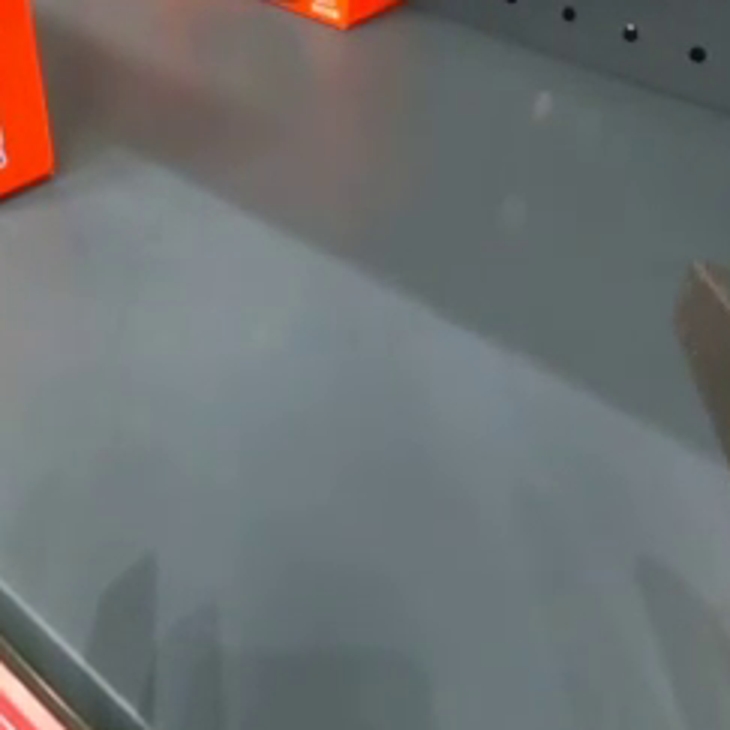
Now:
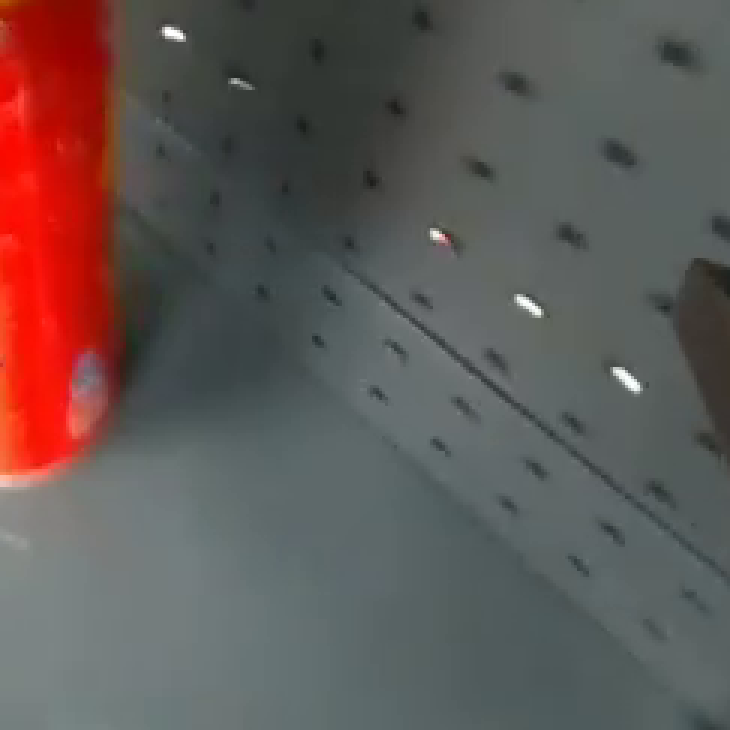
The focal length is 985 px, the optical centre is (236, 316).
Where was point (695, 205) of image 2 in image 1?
out of view
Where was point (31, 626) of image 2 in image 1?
out of view
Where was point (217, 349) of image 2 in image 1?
out of view
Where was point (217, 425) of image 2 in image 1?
out of view
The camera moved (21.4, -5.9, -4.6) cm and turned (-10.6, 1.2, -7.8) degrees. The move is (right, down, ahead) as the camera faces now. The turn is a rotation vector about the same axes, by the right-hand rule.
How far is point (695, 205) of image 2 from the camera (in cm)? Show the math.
Same point in image 1: out of view, so can't triangulate
Depth by eye ≈ 18.7 cm
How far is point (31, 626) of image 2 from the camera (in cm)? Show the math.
Same point in image 1: out of view, so can't triangulate
Depth by eye ≈ 27.5 cm
